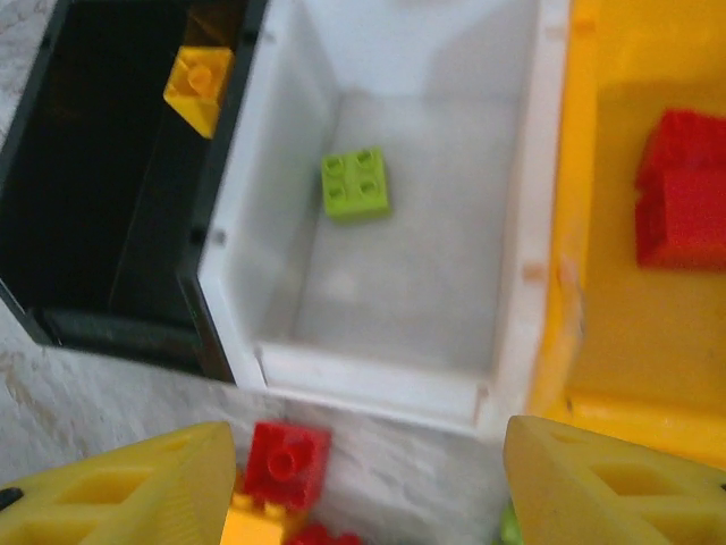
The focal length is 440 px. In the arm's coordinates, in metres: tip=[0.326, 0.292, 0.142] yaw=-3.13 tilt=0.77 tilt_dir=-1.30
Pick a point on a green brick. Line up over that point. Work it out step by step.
Green brick: at (355, 184)
Spot straight below the gripper: (424, 424)
Gap right in the image ≈ -0.028 m
Gap up in the image ≈ 0.113 m
Image right, in the arm's axes = (cos(yaw), sin(yaw)) = (cos(-3.13), sin(-3.13)) = (-1.000, -0.012)
Image up, in the arm's axes = (-sin(yaw), cos(yaw)) = (0.012, -1.000)
Move = gap right · image right + gap up · image up = -0.028 · (-1.000, -0.012) + 0.113 · (0.012, -1.000) = (0.029, -0.113) m
New position = tip + move = (0.326, 0.292) + (0.029, -0.113) = (0.355, 0.179) m
Length of the move = √(0.029² + (-0.113)²) = 0.117 m
Lined up to begin with (within 0.02 m)? 0.117 ≥ 0.02, so no
